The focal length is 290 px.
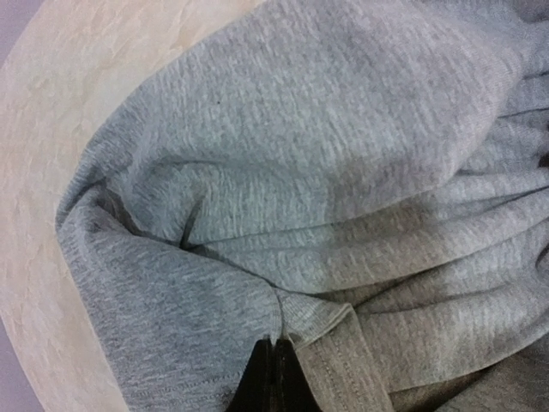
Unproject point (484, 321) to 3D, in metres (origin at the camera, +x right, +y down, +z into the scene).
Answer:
(0.072, 0.041, 0.076)

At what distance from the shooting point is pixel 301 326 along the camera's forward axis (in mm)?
94

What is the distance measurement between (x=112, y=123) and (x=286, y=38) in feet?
0.30

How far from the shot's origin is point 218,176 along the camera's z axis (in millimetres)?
120

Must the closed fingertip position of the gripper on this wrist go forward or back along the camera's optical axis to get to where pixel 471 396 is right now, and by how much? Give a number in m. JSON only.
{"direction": "back", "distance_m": 0.020}

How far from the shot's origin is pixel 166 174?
0.12m

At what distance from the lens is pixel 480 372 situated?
7.7 cm

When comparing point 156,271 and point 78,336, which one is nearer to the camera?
point 156,271

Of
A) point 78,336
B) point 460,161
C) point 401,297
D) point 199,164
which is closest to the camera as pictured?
point 460,161

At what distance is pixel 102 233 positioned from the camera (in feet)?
0.37

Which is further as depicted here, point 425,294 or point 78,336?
point 78,336

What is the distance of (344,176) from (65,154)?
0.599 feet

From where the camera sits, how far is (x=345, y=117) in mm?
93

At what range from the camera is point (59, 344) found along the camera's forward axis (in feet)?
0.61

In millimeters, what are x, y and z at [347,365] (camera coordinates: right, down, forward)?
(27, 58, 91)

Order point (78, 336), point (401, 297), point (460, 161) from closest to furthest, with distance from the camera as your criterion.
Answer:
point (460, 161)
point (401, 297)
point (78, 336)

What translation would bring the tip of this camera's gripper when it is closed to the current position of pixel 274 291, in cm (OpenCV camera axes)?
(0.1, -2.1, 0.8)

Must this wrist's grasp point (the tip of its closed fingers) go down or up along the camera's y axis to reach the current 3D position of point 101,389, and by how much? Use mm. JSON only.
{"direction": "down", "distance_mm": 95}

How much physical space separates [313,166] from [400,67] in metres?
0.04

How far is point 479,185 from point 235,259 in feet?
0.31

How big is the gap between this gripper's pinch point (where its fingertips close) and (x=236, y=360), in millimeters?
15

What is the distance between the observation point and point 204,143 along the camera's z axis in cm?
10.2

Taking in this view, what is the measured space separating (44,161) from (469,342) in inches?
10.83

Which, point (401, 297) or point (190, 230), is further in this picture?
point (190, 230)

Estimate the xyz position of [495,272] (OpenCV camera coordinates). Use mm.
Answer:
(82, 26, 84)

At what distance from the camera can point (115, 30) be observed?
0.15m

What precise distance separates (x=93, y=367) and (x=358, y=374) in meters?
0.20
